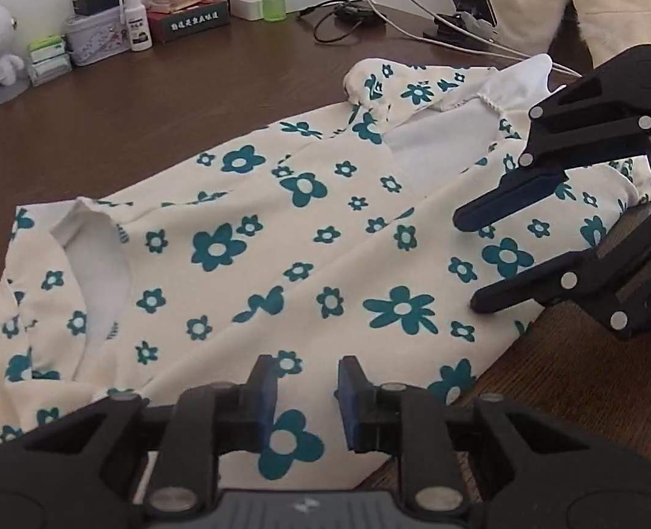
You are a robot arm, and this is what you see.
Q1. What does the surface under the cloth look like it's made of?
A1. It looks like dark brown wood or a wood-effect laminate.

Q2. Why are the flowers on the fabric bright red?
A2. They aren't red; they're teal.

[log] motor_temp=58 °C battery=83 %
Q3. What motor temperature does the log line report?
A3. 58 °C

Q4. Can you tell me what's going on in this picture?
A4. Black robotic grippers are positioned around a cream garment with a teal flower print, laid on a brown table with assorted small items at the back.

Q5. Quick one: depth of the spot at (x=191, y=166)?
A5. Relative to the camera, the spot at (x=191, y=166) sits at a depth of 0.28 m.

